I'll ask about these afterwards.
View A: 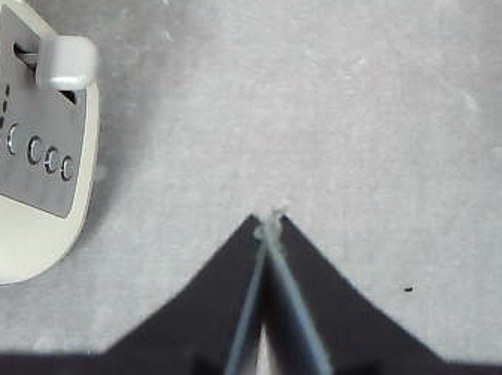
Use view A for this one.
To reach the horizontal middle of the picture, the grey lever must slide right.
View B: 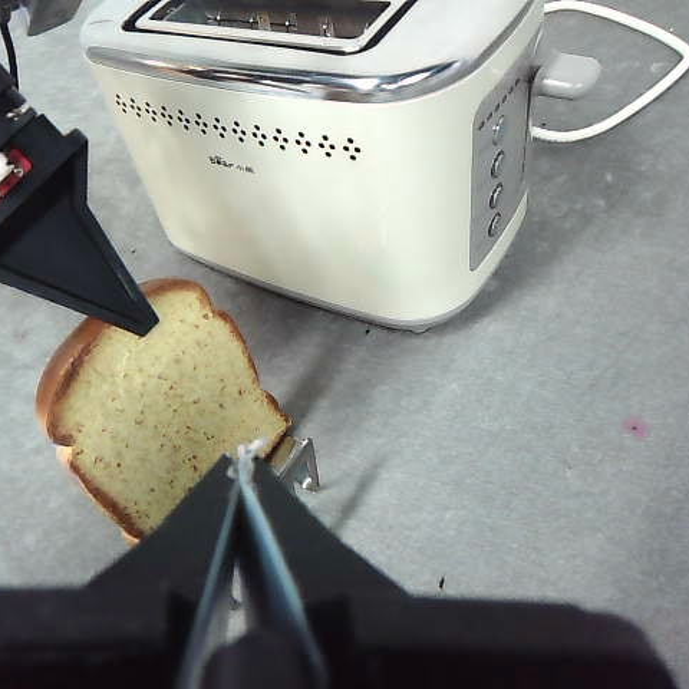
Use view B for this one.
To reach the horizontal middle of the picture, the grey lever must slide left.
